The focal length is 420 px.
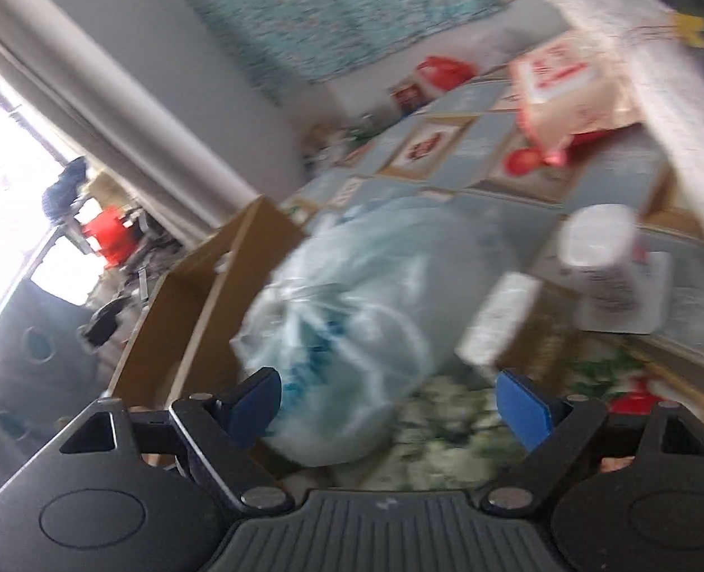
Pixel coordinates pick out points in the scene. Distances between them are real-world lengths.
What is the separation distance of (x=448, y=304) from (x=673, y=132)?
0.218 metres

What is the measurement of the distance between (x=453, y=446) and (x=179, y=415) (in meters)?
0.217

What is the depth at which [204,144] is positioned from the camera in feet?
5.970

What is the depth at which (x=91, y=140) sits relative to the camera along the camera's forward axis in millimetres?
1668

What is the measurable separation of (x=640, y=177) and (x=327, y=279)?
0.281 meters

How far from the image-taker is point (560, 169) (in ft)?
1.208

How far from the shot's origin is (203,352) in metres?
0.400

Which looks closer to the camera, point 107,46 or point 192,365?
point 192,365

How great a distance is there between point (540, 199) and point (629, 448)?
0.344 metres

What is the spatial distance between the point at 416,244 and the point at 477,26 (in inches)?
68.27

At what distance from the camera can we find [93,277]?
2.775 m

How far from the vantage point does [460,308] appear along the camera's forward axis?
302 mm

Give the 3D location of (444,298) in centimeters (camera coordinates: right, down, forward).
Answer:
(6.7, 0.9, 29.7)

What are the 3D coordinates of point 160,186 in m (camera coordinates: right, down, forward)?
(-0.999, -0.511, 1.953)

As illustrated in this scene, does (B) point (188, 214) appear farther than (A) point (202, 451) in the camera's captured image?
Yes

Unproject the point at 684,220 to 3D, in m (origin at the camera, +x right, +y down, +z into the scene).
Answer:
(0.243, -0.049, 0.232)

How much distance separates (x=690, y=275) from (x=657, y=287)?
0.087 feet

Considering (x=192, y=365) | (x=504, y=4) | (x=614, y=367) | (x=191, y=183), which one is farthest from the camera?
(x=191, y=183)

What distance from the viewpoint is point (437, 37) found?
160.7 centimetres

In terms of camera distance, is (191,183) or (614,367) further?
(191,183)

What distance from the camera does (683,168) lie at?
0.686ft

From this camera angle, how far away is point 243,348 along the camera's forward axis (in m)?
0.376

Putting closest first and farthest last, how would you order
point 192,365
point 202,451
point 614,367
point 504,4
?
1. point 202,451
2. point 614,367
3. point 192,365
4. point 504,4
